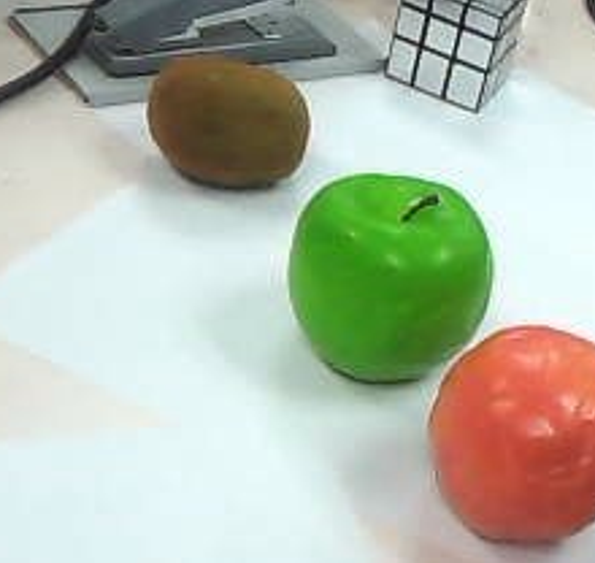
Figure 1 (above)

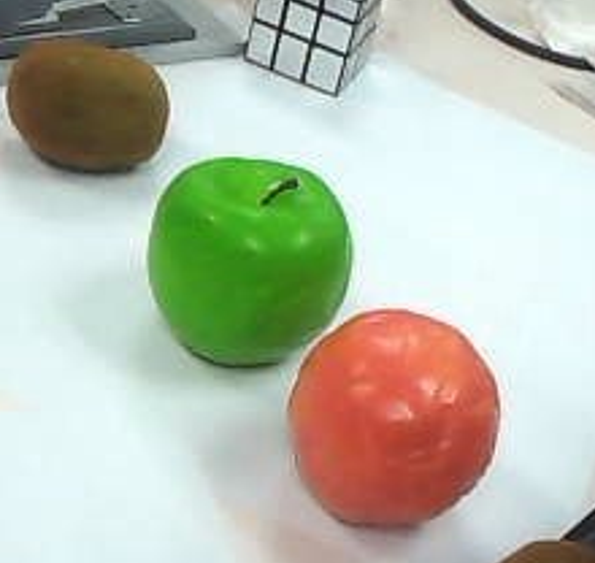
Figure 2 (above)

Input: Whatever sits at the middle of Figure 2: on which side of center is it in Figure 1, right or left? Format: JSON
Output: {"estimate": "right"}
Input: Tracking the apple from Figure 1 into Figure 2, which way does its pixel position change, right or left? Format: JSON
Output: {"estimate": "left"}
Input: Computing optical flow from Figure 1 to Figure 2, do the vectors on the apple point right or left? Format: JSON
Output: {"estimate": "left"}
